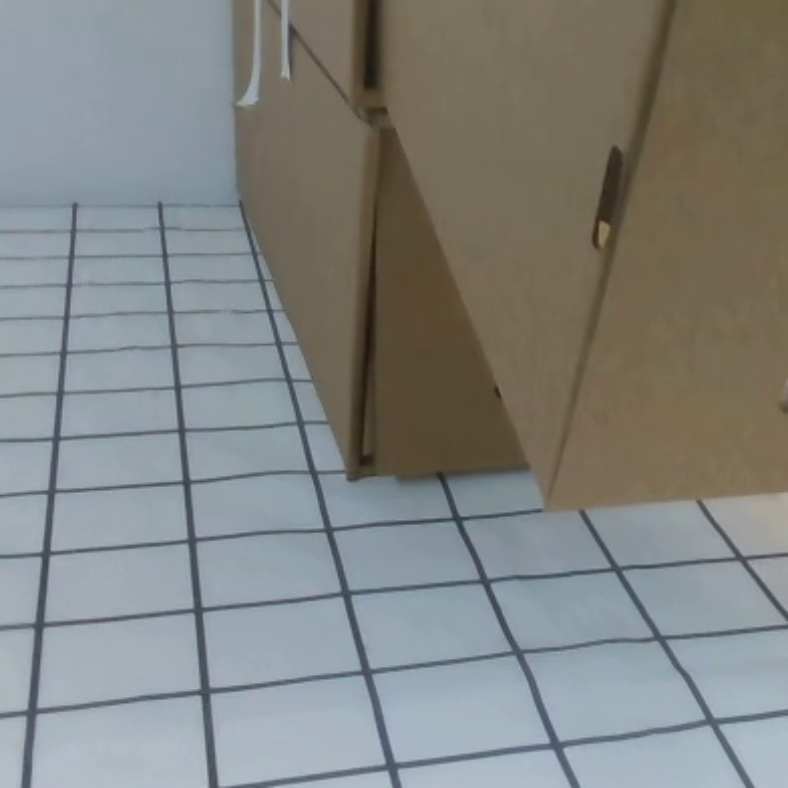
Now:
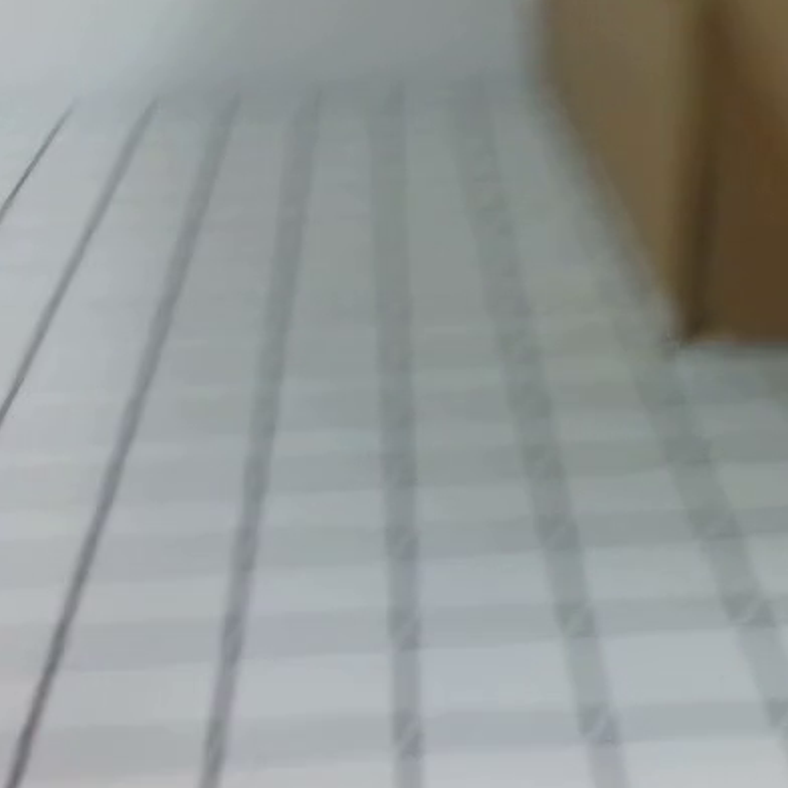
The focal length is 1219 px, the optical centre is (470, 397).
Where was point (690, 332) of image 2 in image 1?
[357, 469]
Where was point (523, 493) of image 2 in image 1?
[171, 654]
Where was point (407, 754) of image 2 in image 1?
out of view
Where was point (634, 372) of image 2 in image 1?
[295, 520]
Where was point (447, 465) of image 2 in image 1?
[90, 626]
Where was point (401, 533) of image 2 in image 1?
[31, 706]
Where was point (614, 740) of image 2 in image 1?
out of view
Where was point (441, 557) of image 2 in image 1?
[74, 731]
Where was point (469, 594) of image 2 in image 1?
[103, 770]
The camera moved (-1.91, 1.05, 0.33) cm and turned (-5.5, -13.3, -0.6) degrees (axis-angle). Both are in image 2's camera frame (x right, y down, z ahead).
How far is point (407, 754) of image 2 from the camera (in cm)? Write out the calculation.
In image 1: out of view, so can't triangulate
Depth by eye ≈ 29.9 cm
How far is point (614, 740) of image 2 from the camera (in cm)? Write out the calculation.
In image 1: out of view, so can't triangulate
Depth by eye ≈ 29.9 cm
